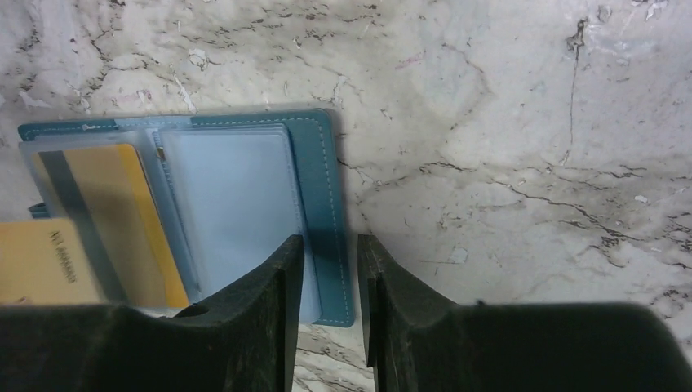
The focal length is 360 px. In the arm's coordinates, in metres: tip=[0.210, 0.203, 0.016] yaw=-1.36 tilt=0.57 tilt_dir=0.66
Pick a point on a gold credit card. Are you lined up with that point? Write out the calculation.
Gold credit card: pixel (92, 177)
Going straight down, the gripper lands at: (332, 241)
Gap right in the picture: about -0.108 m
Gap up in the picture: about 0.023 m
Picture right, in the arm's axes = (cos(yaw), sin(yaw)) = (cos(-1.36), sin(-1.36)) = (0.209, -0.978)
Picture up, in the arm's axes = (-sin(yaw), cos(yaw)) = (0.978, 0.209)
Move = gap right * picture right + gap up * picture up = -0.108 * (0.209, -0.978) + 0.023 * (0.978, 0.209) = (0.000, 0.110) m
Target = tip + move = (0.210, 0.203) + (0.000, 0.110) = (0.210, 0.313) m
Distance to move = sqrt(0.000^2 + 0.110^2) = 0.110 m
Lined up (within 0.02 m)? 0.110 >= 0.02, so no
